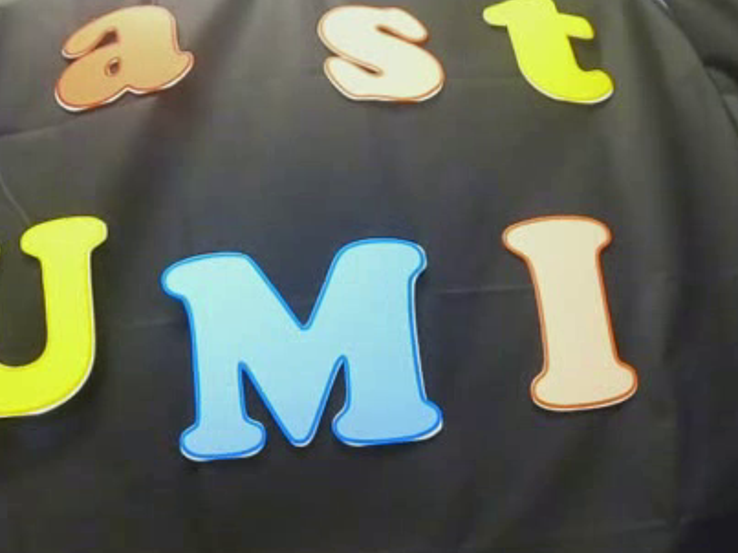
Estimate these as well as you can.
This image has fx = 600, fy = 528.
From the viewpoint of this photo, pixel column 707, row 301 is 80 cm away.
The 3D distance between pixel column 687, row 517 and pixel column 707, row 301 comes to 35 cm.
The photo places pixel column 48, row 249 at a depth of 74 cm.
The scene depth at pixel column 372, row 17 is 93 cm.
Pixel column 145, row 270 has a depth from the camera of 75 cm.
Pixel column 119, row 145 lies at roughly 80 cm from the camera.
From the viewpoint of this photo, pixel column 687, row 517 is 71 cm away.
